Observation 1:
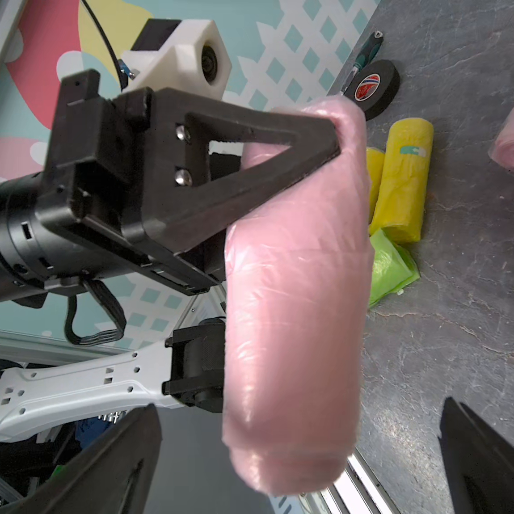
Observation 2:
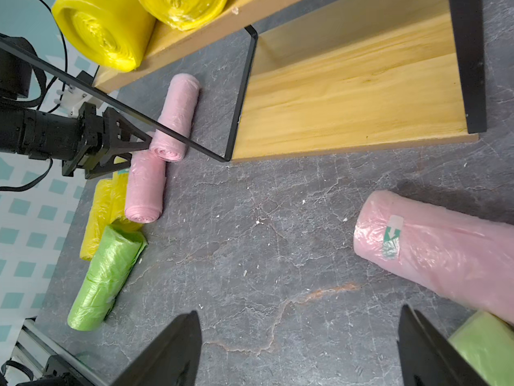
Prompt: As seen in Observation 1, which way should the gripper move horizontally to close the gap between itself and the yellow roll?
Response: right

